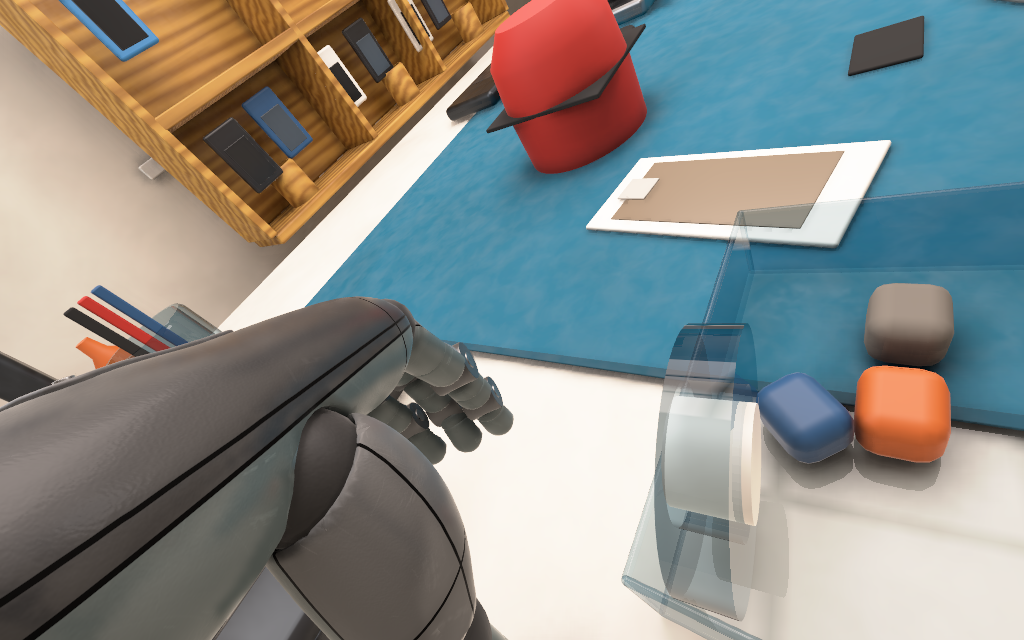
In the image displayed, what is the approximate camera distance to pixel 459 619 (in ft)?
0.30

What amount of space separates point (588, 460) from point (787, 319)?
0.24 metres

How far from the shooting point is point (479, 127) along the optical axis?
4.481 feet

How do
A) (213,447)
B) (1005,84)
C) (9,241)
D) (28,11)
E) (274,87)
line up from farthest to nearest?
(274,87) > (9,241) > (28,11) > (1005,84) > (213,447)

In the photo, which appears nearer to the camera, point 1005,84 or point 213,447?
point 213,447

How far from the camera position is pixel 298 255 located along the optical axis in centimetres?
145.4

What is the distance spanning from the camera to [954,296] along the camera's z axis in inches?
14.33

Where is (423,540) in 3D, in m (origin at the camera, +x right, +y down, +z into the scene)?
(-0.017, 0.044, 0.085)

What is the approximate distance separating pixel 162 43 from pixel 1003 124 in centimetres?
204.6

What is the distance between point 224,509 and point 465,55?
2446 mm

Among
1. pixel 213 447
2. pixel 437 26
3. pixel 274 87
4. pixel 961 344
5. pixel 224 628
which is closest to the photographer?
pixel 213 447

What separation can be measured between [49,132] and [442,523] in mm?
1948

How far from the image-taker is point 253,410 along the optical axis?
2.76 inches

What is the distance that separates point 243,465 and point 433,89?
2.22 meters

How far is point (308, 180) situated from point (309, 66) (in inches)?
16.62

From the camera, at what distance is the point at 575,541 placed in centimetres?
39.3

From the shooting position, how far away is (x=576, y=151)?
0.83m

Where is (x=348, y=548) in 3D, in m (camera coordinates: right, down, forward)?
(-0.029, 0.041, 0.077)

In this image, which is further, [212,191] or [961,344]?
[212,191]

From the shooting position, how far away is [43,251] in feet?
4.29

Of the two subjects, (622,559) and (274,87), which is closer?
(622,559)

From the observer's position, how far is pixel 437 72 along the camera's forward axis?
2.03m

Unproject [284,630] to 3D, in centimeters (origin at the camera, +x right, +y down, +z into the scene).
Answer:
(-21.3, 29.0, 40.0)
